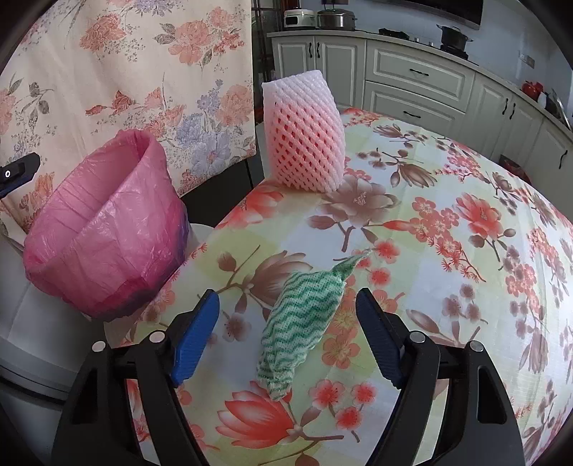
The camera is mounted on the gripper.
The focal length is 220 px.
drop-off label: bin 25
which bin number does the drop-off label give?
the drop-off label says bin 25.
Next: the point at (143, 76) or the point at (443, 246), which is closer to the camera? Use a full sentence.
Between the point at (143, 76) and the point at (443, 246), the one more in the foreground is the point at (443, 246).
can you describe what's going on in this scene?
a dark two-fingered gripper is held over a surface covered in a red floral cloth, with a crumpled green and white piece in front of it. a pink and white patterned object stands further back, and a pink bin sits off to the left. white kitchen cabinets with cookware on the counter are in the background.
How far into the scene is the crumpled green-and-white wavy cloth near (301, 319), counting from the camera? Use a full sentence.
The depth of the crumpled green-and-white wavy cloth near (301, 319) is 0.116m.
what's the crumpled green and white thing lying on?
the floral cloth
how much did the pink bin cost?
i can't tell the price of the pink bin from a photo.
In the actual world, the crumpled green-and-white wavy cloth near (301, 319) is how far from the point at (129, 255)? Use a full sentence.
The straight-line distance between the crumpled green-and-white wavy cloth near (301, 319) and the point at (129, 255) is 0.159m.
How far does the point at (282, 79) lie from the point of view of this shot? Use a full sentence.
Seen from the camera, the point at (282, 79) lies at a depth of 0.150m.
